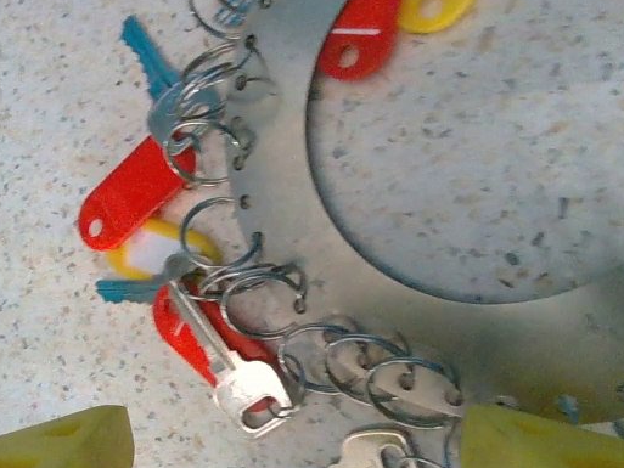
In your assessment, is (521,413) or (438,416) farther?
(438,416)

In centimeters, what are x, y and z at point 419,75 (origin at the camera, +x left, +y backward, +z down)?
(-2.6, -12.1, -3.9)

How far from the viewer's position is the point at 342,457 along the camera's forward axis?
0.421ft

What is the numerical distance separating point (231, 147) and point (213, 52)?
0.030m

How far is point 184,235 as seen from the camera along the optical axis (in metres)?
0.139

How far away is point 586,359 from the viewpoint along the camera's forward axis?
10.5 centimetres

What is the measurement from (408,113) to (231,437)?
107 mm

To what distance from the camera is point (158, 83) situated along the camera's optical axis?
5.97 inches

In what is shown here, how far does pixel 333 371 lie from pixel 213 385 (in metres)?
0.038

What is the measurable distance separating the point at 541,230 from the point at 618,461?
52 mm

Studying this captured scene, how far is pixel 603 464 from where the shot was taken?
72 mm

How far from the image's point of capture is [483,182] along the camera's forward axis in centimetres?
11.5

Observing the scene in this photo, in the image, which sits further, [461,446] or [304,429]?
[304,429]

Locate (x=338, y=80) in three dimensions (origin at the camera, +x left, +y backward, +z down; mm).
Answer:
(-7, -129, -41)

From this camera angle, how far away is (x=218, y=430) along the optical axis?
0.475 ft

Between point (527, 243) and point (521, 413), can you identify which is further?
point (527, 243)

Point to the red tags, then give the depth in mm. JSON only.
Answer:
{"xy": [134, 192], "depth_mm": 150}

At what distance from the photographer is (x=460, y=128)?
0.383 ft
